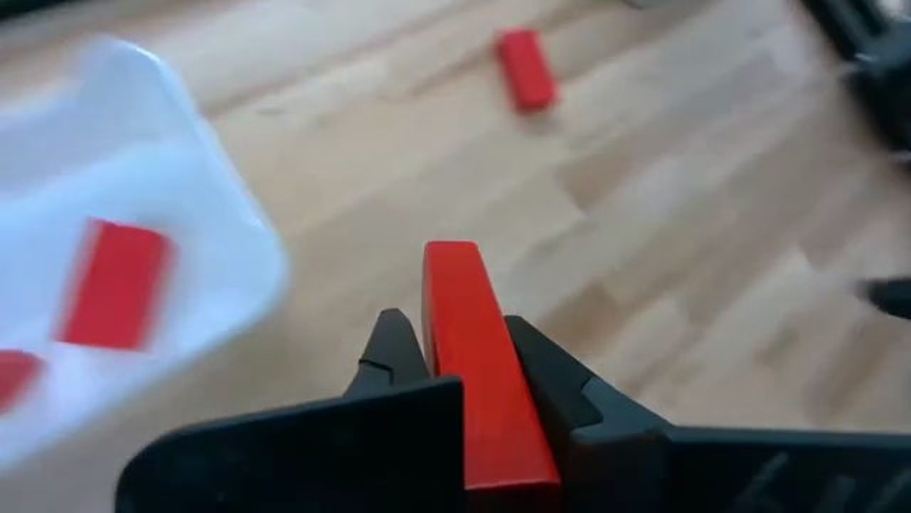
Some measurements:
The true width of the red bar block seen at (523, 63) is 3.3 centimetres.
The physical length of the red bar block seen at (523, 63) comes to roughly 6.1 centimetres.
